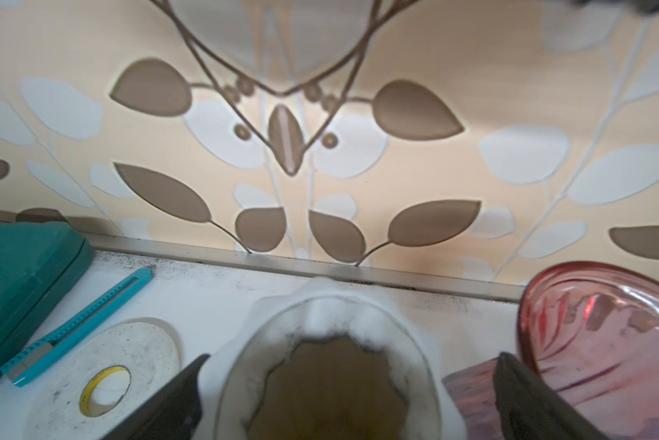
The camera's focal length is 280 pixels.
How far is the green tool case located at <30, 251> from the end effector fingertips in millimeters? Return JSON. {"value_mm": 448}
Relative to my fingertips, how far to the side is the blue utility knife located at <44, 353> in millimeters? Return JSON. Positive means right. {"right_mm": -329}
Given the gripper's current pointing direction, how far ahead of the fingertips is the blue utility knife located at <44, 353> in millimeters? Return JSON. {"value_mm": 137}
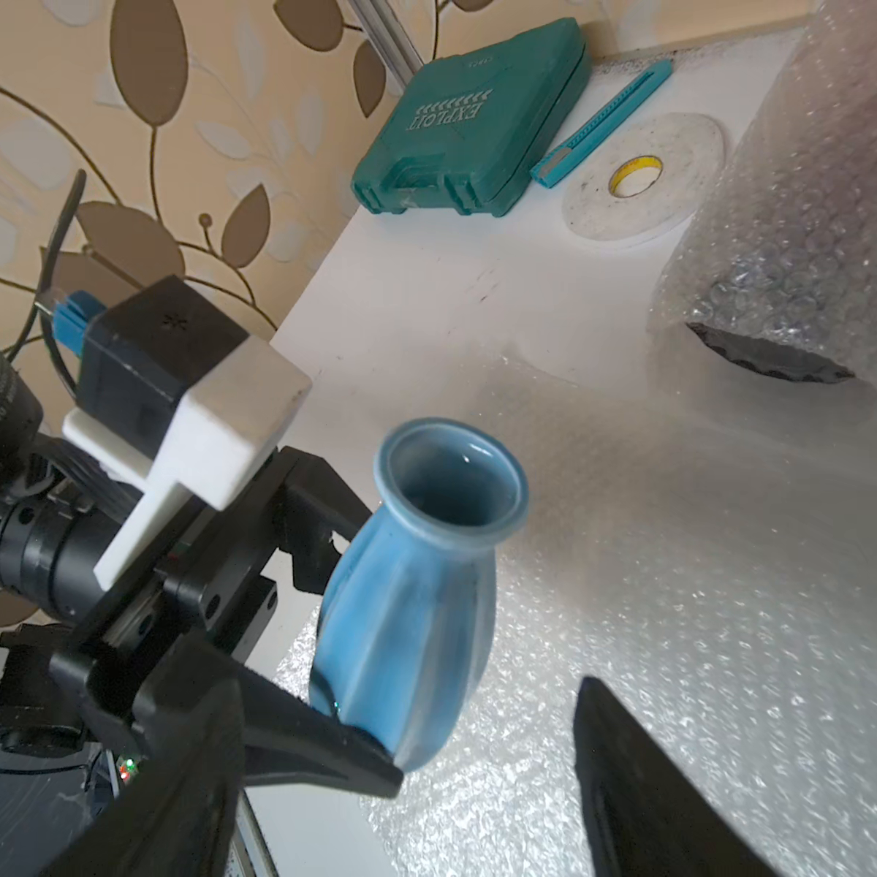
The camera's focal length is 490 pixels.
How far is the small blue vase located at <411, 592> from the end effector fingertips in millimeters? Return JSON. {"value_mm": 32}
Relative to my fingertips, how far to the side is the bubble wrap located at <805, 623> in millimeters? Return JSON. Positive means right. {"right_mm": 188}
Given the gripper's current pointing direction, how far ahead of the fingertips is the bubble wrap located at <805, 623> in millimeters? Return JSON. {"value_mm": 105}
